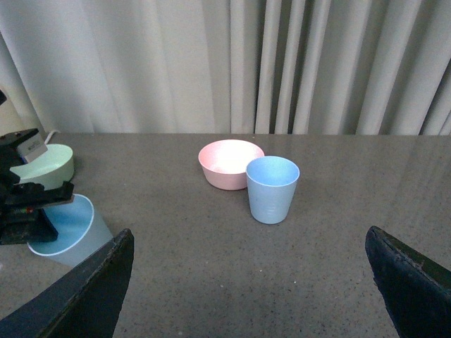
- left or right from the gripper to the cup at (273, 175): Right
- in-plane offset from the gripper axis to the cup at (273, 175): Right: 65 millimeters / down: 156 millimeters
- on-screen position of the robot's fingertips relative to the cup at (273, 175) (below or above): Below
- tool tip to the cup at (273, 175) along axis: 305 millimeters
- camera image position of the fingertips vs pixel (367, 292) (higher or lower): Higher
